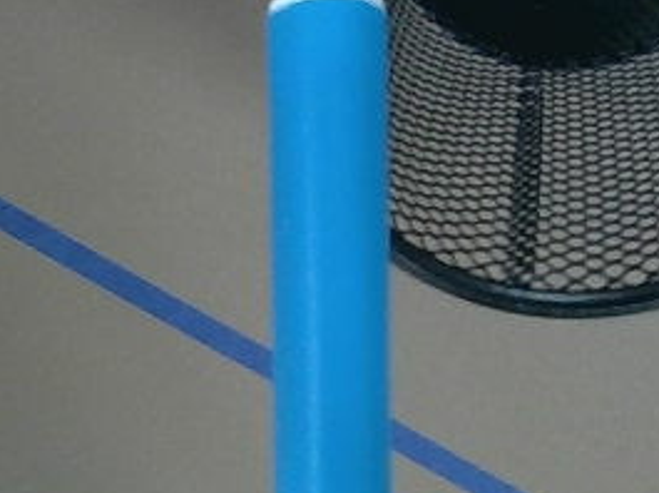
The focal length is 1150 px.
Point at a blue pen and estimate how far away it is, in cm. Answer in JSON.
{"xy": [327, 13], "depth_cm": 12.6}
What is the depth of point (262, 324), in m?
0.33
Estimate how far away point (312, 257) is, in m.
0.13
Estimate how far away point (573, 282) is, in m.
0.20
